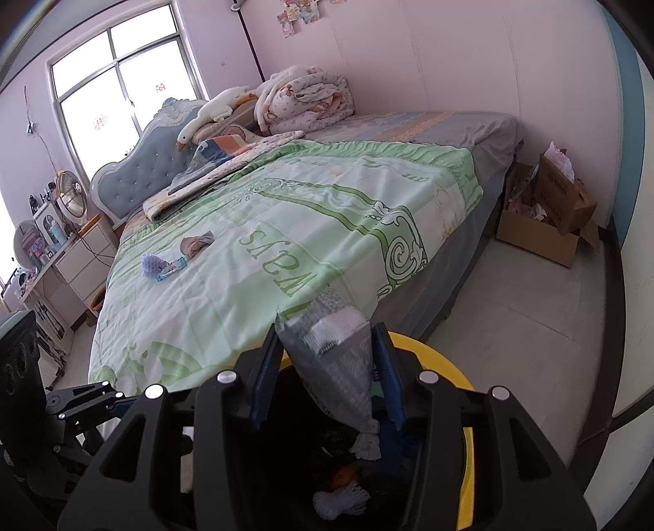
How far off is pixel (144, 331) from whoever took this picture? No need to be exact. Pixel (144, 331) lies at roughly 0.33 m from the camera.
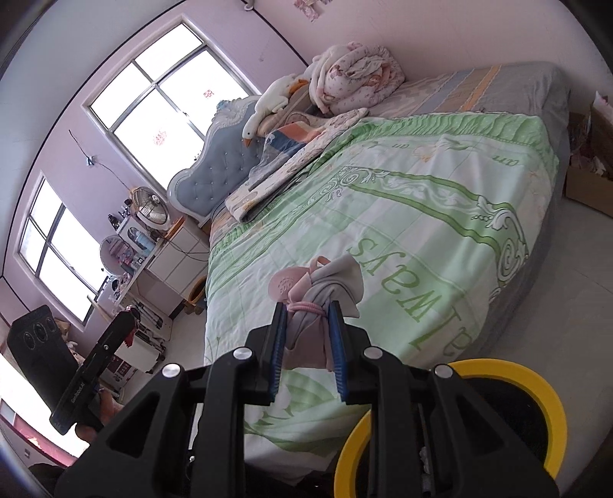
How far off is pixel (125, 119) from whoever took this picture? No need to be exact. Pixel (125, 119) lies at roughly 1.69 m from the camera.
